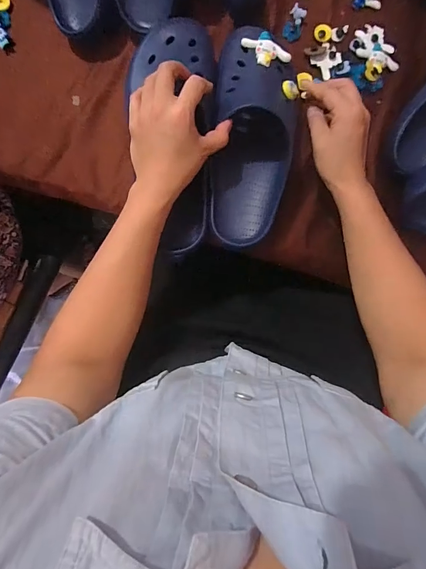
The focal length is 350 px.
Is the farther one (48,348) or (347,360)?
(347,360)

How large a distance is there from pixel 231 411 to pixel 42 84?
0.508m

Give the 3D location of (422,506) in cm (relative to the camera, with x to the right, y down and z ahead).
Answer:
(11.4, 12.1, 18.9)

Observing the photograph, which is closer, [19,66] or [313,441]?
[313,441]

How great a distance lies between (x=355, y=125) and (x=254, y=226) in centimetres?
15.9

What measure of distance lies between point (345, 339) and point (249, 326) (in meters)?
0.141

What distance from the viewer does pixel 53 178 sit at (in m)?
0.474

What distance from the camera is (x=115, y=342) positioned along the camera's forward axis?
384mm

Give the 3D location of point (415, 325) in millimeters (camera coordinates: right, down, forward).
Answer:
(219, 44, 378)

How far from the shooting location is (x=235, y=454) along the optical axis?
24.1 centimetres

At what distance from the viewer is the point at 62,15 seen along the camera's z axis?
461 mm

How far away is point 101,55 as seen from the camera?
0.488m

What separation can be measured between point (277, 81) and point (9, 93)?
367 millimetres

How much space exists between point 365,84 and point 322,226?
209mm

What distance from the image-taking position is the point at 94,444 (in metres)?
0.248

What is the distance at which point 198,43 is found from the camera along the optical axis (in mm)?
441

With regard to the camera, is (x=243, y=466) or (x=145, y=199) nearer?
(x=243, y=466)

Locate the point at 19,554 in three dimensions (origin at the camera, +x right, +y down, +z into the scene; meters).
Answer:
(-0.098, 0.136, 0.175)

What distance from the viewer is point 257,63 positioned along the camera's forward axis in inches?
17.32

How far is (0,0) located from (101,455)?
0.622 meters

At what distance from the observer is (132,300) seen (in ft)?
1.282

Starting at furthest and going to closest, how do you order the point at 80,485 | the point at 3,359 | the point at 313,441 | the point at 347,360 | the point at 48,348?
the point at 3,359 > the point at 347,360 > the point at 48,348 > the point at 313,441 > the point at 80,485

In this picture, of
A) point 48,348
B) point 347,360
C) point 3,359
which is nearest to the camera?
point 48,348
